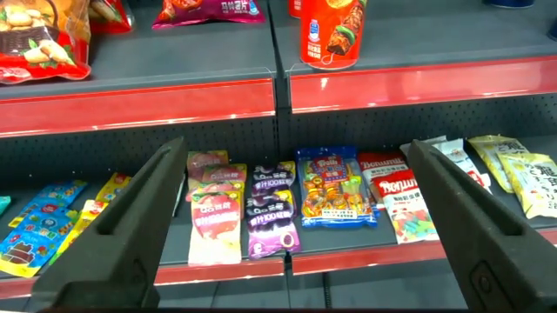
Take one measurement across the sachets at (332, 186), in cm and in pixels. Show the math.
True span ~ 15.4 cm
Edges: (300, 189), (364, 185)
Span in the image = sqrt((364 - 300)**2 + (189 - 185)**2) = 64 px
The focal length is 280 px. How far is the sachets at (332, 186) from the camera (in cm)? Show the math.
Distance = focal length * true span / span in the image = 280 * 15.4 / 64 = 67.4 cm
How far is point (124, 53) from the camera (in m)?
0.37
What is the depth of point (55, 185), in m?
0.74
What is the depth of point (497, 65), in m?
0.30
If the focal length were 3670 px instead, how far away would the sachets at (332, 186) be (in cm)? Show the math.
Distance = focal length * true span / span in the image = 3670 * 15.4 / 64 = 883.1 cm
